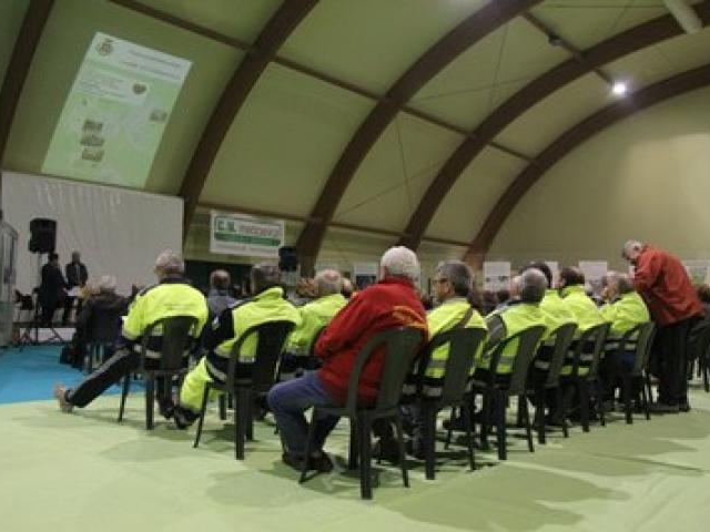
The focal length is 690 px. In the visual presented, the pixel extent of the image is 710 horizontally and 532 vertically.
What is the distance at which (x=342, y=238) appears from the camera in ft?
56.6

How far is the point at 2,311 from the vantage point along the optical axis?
362 inches

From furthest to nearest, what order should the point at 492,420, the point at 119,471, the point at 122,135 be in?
the point at 122,135
the point at 492,420
the point at 119,471

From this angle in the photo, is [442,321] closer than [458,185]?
Yes

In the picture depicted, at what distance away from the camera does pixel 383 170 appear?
53.9 ft

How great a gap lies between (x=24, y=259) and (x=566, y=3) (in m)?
10.7

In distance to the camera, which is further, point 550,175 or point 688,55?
point 550,175

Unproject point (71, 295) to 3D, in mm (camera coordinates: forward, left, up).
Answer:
(11035, 4571, -474)

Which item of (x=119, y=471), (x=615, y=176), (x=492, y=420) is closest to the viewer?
(x=119, y=471)

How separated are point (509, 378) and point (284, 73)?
9833 millimetres

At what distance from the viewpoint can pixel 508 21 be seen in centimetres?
1296

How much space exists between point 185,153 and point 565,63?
28.2 feet

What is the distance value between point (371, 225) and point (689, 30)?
320 inches

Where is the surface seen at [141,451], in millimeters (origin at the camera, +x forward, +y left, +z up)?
(3914, 1220, -1061)

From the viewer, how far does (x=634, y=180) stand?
58.8 feet

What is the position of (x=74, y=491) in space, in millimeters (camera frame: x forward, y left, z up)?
(3080, 1261, -1016)

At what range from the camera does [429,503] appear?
3057 millimetres

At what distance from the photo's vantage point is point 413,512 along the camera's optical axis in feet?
9.56

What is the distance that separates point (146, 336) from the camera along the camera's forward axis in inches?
176

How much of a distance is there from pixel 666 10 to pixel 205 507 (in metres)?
14.1

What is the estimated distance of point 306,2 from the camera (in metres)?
11.0

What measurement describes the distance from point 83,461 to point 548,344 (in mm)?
2980
